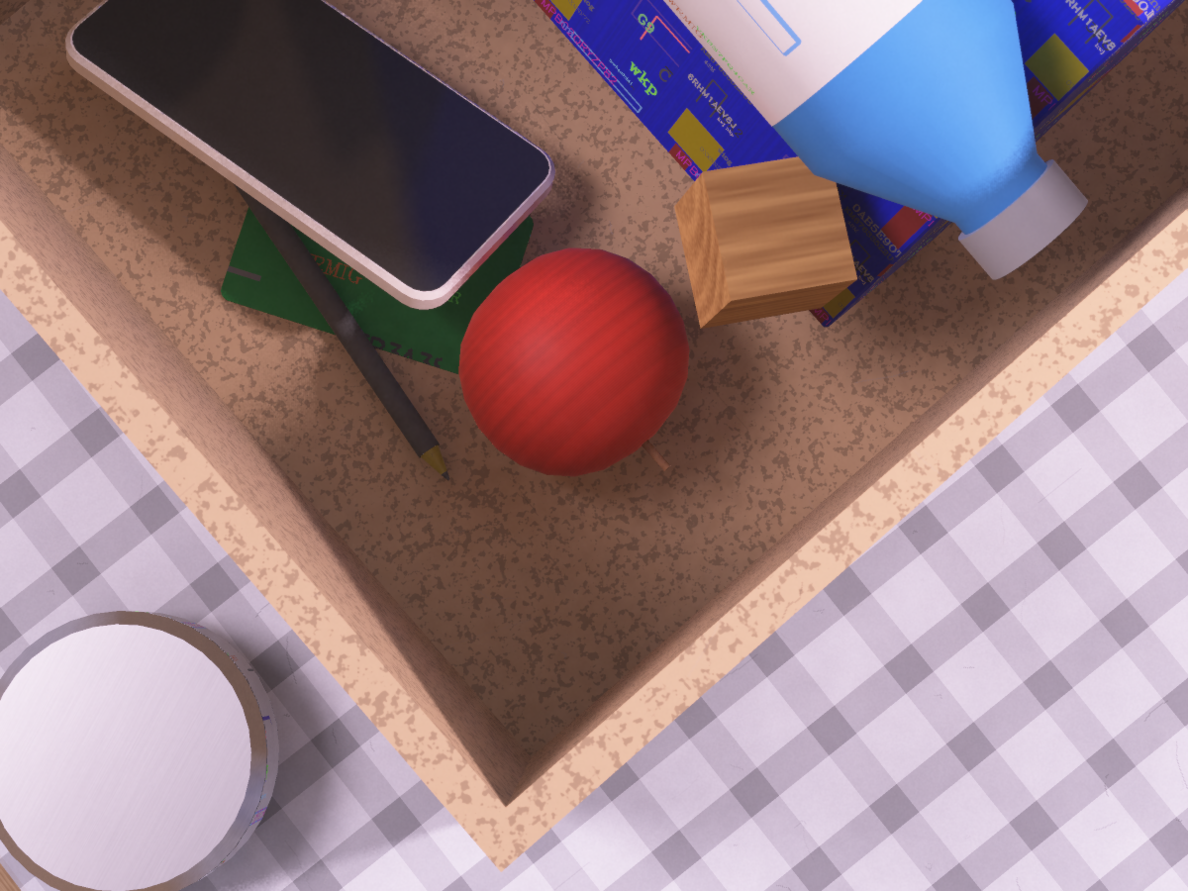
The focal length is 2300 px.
In terms of distance from the camera, does the phone @ x=323, y=131 exceed the bottle @ x=902, y=108? Answer: Yes.
From where this photo was taken, how far away is the pen @ x=349, y=334? Answer in inches. Round it. Answer: 28 in.
Compute the depth of the cube @ x=763, y=242 in camera coordinates. Answer in inches. Round it. Answer: 24 in.
Estimate depth: pixel x=909, y=522. Answer in inches. Round it. Answer: 28 in.
Tell me the distance from the viewpoint to pixel x=447, y=255. Answer in inches. Round it. Answer: 26 in.
